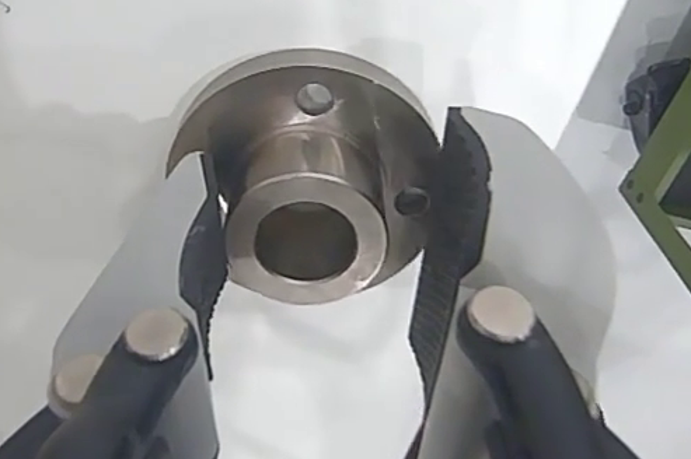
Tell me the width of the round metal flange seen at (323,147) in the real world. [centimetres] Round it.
4 centimetres
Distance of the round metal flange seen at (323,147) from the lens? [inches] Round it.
5 inches
